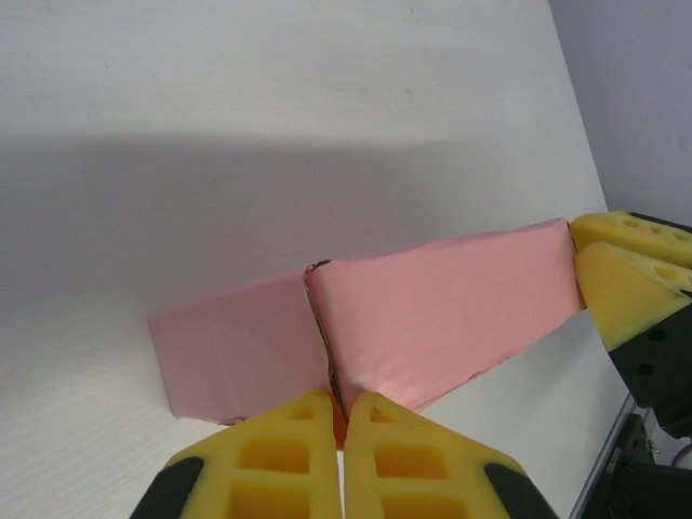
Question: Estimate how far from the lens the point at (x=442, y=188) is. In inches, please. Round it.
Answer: That's 12 in.

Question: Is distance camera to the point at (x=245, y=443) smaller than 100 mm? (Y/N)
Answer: Y.

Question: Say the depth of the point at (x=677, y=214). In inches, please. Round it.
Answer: 21 in or so.

